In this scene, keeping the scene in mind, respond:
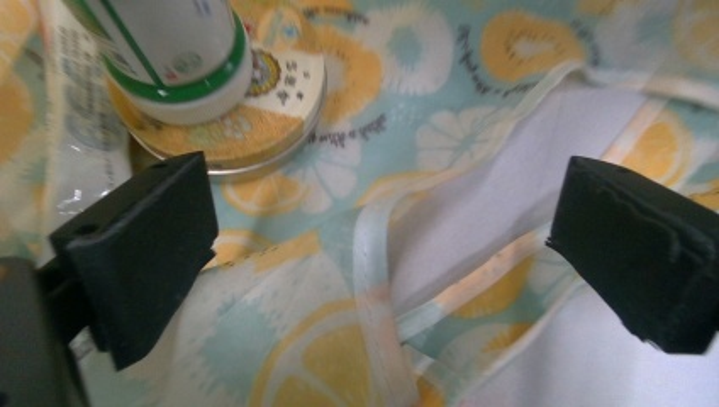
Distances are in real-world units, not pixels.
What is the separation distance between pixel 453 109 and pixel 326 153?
0.057 meters

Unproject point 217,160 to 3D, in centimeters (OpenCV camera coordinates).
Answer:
(-4.5, -1.4, 11.5)

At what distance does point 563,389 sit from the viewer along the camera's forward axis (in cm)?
13.0

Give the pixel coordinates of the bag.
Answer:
[441, 102]

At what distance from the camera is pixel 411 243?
0.443 ft

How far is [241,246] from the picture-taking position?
5.04 inches

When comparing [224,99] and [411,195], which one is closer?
[224,99]

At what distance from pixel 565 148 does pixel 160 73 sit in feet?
0.502

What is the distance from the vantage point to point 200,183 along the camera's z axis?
7.9cm

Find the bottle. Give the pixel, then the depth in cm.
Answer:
(173, 51), 8.9 cm

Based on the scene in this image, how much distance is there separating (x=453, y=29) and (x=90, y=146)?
0.492 ft

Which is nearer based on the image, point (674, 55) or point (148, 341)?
point (148, 341)

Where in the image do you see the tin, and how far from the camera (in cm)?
[256, 128], 11.8 cm

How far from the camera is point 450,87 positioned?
6.15 inches

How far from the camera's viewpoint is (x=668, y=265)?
0.201 ft

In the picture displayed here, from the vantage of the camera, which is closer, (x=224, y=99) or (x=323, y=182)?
(x=224, y=99)

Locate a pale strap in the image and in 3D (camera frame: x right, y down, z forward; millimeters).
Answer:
[379, 289], at (4, 19, 82)

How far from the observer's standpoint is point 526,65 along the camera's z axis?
163mm

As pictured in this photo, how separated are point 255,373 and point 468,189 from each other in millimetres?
103

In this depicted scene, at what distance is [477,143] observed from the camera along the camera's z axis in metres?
0.150

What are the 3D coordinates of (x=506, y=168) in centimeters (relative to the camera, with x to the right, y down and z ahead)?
(6.0, -1.4, 15.0)
